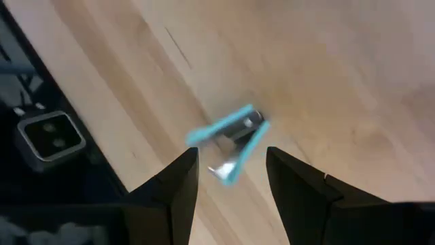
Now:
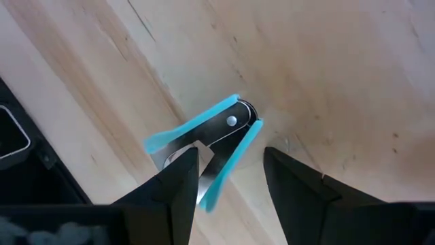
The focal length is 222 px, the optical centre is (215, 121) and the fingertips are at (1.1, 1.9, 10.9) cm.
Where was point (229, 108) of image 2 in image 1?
[246, 114]
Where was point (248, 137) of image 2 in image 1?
[257, 134]
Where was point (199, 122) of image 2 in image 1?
[224, 123]
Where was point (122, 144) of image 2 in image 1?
[160, 142]
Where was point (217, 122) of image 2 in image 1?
[237, 124]
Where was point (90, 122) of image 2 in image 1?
[135, 125]
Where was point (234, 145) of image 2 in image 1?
[247, 140]
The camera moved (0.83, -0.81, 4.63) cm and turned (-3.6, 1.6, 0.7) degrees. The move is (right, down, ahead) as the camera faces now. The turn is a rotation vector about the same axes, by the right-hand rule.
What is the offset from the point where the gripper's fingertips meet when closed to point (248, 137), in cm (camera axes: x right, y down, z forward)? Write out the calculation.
Match in image 1: (257, 134)
Lens distortion: small
Without the rotation = (257, 134) rotated by (3.6, -1.6, -0.7) degrees = (251, 120)
Shift in y = 120 - 137 = -17 px
Pixels from centre = 120 - 121 = -1 px
Depth = (focal length × move down - pixels from centre × move ahead) / shift = (222 × (-0.81) - (-1) × 4.63) / (-17) = (-179.82 - (-4.63)) / (-17) = -175.19 / (-17) = 10.3 cm
Right of the camera = (x - centre x) × depth / focal length = (248 - 215) × 10.3 / 222 = 1.5 cm
Down from the camera = (y - centre y) × depth / focal length = (137 - 121) × 10.3 / 222 = 0.7 cm
Offset = (right, down, depth) - fingertips = (1.5, 0.7, 10.3) - (1.1, 1.9, 10.9) = (0.4, -1.2, -0.6) cm
Would closing now pinch that exact spot? maybe
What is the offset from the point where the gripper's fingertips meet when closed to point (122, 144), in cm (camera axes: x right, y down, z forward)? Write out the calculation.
Match in image 1: (160, 142)
Lens distortion: small
Without the rotation = (160, 142) rotated by (3.6, -1.6, -0.7) degrees = (154, 129)
Shift in x = 154 - 122 = 32 px
Pixels from centre = 154 - 215 = -61 px
Depth = (focal length × move right - pixels from centre × move ahead) / shift = (222 × 0.83 - (-61) × 4.63) / 32 = (184.26 - (-282.43)) / 32 = 466.69 / 32 = 14.6 cm
Right of the camera = (x - centre x) × depth / focal length = (122 - 215) × 14.6 / 222 = -6.1 cm
Down from the camera = (y - centre y) × depth / focal length = (144 - 121) × 14.6 / 222 = 1.5 cm
Offset = (right, down, depth) - fingertips = (-6.1, 1.5, 14.6) - (1.1, 1.9, 10.9) = (-7.2, -0.4, 3.7) cm
Would closing now pinch that exact spot? no
